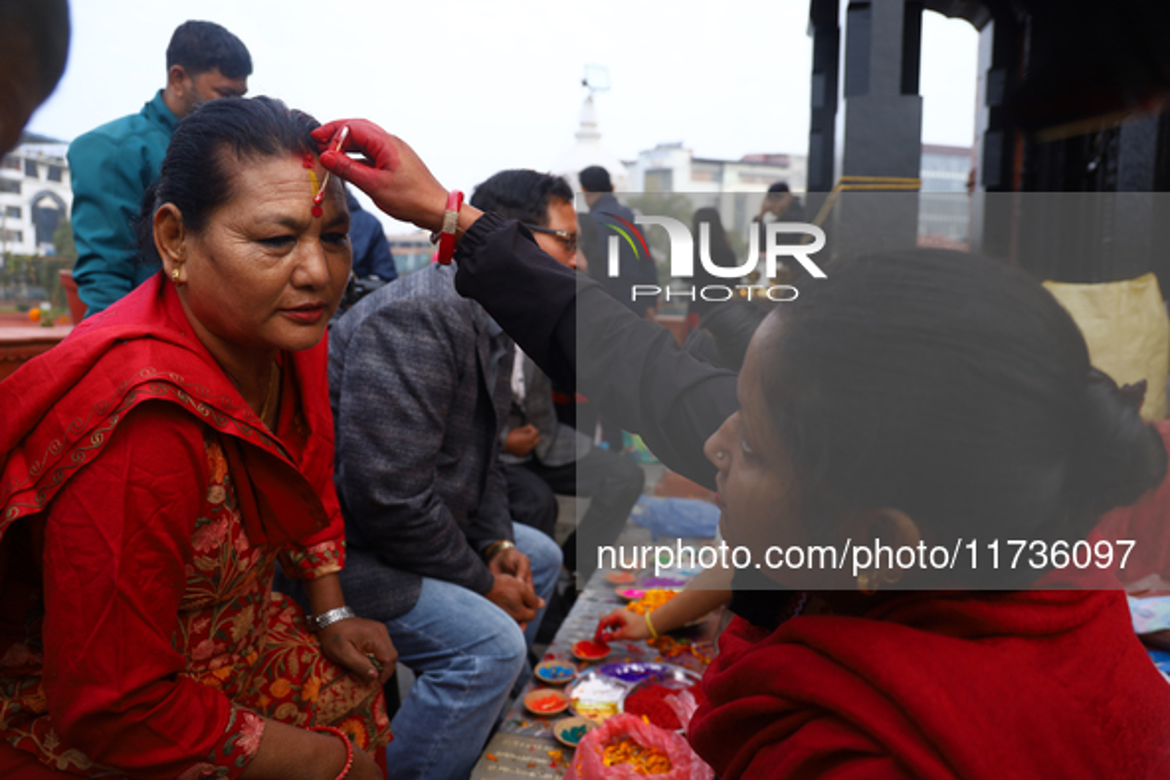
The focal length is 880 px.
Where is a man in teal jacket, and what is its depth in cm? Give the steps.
Position in the image: (141, 159)
Edges: (78, 293), (214, 24)
Apparent size = sqrt((214 - 78)^2 + (293 - 24)^2) = 301 px
True size: about 75.0 cm
Distance from the camera = focal length * true size / apparent size = 880 * 75.0 / 301 = 219.3 cm
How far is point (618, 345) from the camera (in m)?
1.31
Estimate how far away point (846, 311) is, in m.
0.88
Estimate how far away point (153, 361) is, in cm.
115.3
